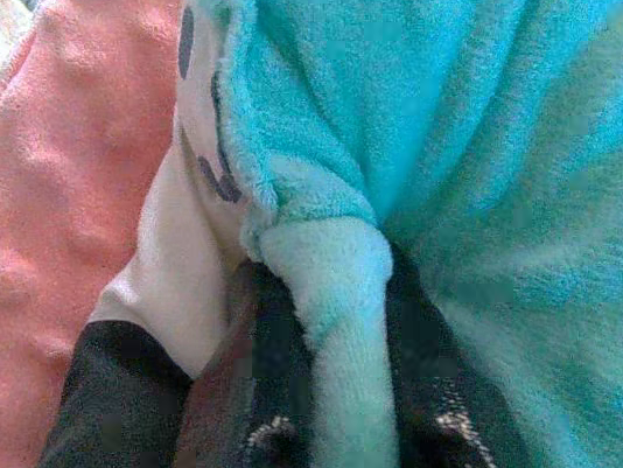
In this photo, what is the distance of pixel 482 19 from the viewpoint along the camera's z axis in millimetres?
71

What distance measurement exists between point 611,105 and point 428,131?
0.03 m

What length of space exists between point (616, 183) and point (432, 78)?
31 mm

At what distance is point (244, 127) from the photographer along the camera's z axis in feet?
0.23

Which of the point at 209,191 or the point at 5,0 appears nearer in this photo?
the point at 209,191

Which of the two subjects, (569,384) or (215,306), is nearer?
(569,384)

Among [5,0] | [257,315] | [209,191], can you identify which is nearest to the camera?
[257,315]

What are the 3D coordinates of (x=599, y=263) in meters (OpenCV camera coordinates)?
(0.042, 0.004, 0.070)

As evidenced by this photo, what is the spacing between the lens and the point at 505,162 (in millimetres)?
79

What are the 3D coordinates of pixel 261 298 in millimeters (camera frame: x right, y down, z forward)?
(-7, 9, 67)

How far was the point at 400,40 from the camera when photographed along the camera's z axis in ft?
0.23

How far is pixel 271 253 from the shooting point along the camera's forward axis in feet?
0.23

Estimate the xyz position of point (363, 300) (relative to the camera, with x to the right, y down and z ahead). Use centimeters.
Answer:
(0.7, 0.9, 6.3)

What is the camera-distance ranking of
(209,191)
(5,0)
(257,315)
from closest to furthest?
(257,315) < (209,191) < (5,0)

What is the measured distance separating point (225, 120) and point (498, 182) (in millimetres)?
46

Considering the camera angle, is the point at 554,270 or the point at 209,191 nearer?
the point at 554,270

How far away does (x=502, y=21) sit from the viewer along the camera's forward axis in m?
0.07

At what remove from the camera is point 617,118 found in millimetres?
72

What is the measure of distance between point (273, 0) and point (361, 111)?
0.83 inches

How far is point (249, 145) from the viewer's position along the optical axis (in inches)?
2.78

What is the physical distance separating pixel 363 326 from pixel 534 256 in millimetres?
33

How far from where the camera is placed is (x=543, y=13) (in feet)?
0.24
